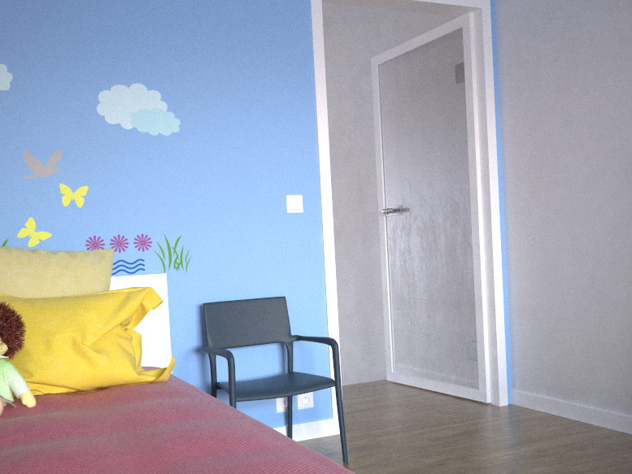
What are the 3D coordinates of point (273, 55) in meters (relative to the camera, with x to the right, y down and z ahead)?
(-0.19, -0.82, 3.30)

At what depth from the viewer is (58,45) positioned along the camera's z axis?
114 inches

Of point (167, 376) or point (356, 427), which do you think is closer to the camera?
point (167, 376)

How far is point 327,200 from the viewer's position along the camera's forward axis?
3370 mm

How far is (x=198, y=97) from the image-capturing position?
3137 mm

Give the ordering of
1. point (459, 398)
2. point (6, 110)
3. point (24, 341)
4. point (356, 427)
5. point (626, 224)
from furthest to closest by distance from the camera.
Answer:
1. point (459, 398)
2. point (356, 427)
3. point (626, 224)
4. point (6, 110)
5. point (24, 341)

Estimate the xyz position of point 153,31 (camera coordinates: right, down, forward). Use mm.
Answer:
(-683, -862, 3067)

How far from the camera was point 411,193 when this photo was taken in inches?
171

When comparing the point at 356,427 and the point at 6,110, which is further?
the point at 356,427

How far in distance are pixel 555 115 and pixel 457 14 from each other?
2.68ft

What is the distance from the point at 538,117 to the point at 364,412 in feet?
5.69

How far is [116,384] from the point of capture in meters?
2.25

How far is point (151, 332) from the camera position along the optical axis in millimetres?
2921

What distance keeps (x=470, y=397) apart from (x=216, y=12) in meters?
2.37

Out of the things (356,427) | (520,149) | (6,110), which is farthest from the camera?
(520,149)

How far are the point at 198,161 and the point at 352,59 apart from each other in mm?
2450

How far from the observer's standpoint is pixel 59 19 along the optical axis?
2906 mm

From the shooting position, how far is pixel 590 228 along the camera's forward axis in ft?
10.8

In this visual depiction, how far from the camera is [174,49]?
3.10 m

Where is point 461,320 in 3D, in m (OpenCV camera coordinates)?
(0.81, 0.47, 3.99)

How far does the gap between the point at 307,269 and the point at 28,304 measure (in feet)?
4.56

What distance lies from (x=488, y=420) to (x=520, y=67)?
5.79 ft

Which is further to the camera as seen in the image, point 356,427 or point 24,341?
point 356,427
